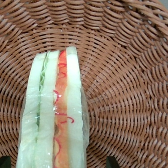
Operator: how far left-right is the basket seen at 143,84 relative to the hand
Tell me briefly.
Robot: Estimate: 0.100 meters right.
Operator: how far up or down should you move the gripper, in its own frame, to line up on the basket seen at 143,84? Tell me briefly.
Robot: About 0.068 meters up.
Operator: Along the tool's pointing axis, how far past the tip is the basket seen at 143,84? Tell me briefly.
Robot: Approximately 0.061 meters.
